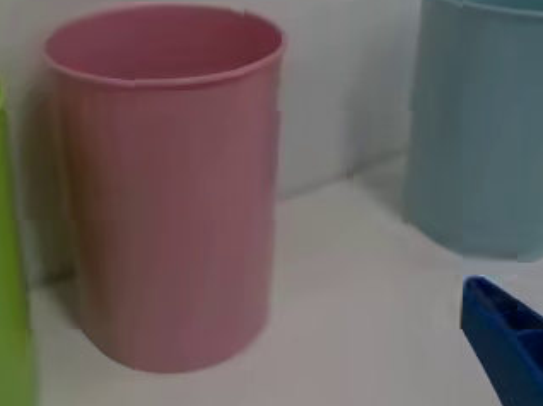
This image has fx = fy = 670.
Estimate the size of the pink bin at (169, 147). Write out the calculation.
Actual span ≈ 26.9 cm
Edge pixels: (165, 5), (165, 371)
Apparent span = 371 - 5 = 366 px
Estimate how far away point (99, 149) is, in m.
0.406
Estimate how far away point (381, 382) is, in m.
0.460
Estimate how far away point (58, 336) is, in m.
0.511
